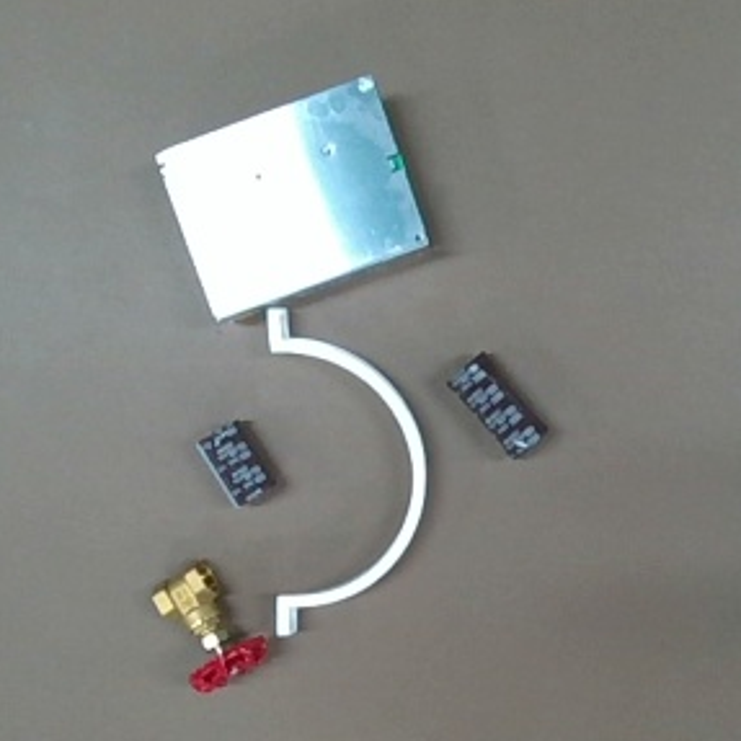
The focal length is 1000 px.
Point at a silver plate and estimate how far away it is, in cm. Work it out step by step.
Pixel: (293, 200)
Endpoints: (187, 238), (400, 160)
Apparent size = sqrt((400 - 187)^2 + (238 - 160)^2) = 227 px
Physical size: about 12.8 cm
Depth = focal length * physical size / apparent size = 1000 * 12.8 / 227 = 56.4 cm
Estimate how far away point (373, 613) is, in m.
0.63
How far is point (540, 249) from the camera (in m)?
0.60
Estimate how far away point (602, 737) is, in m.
0.64
